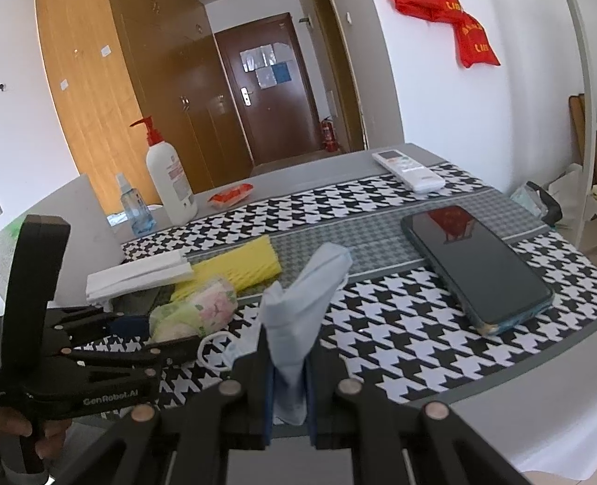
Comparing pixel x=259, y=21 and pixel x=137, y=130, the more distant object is pixel x=259, y=21.
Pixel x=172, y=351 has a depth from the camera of 0.17 meters.
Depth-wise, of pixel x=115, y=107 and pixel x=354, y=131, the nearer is pixel x=115, y=107.
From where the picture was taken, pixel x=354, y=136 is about 2.59 meters away.
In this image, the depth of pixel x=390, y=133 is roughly 1.38 meters.
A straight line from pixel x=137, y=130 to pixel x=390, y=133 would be 1.32 meters long.
